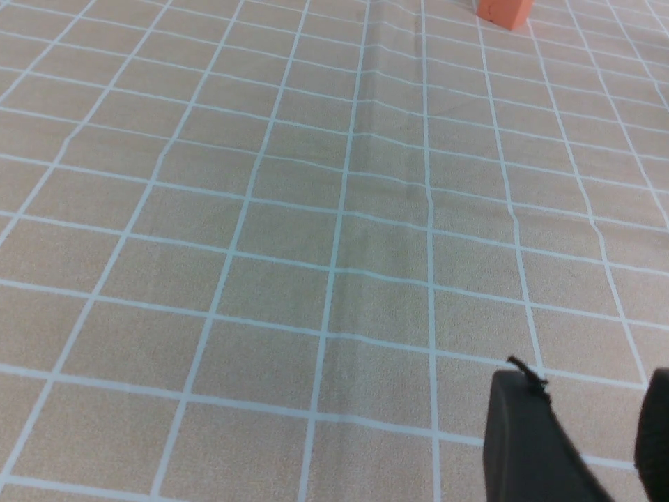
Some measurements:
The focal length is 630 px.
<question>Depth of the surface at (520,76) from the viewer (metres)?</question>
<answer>The surface at (520,76) sits about 0.505 m away.</answer>
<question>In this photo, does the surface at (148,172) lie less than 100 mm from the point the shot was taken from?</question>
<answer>No</answer>
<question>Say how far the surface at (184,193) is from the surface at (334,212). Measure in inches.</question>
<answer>The distance is about 3.0 in.</answer>
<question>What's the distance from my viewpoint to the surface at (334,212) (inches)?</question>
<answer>12.9 in.</answer>
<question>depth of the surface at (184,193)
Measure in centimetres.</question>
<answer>The camera is 31.5 cm from the surface at (184,193).</answer>
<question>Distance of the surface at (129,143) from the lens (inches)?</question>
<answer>I'd estimate 13.2 in.</answer>
